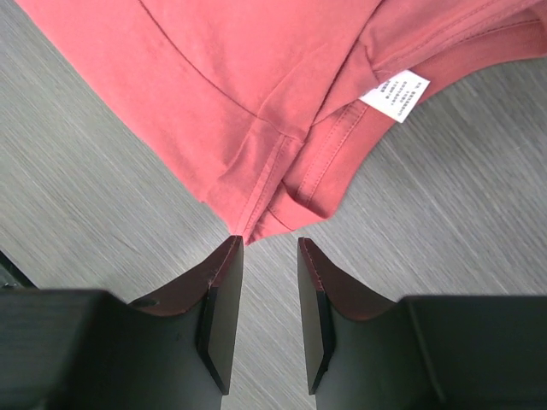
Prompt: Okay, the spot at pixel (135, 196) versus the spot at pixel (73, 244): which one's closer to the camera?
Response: spot at pixel (135, 196)

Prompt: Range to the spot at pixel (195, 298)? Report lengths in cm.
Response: 7.9

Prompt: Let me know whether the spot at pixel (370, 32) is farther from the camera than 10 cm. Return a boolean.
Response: true

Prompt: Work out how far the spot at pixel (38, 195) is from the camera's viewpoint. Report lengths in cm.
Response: 31.3

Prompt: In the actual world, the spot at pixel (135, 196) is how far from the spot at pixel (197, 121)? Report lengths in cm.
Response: 10.3

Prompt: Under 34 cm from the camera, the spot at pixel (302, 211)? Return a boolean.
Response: true

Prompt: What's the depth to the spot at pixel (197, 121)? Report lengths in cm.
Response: 21.7

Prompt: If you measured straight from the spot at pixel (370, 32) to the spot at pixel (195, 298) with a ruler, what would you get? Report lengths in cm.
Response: 16.3

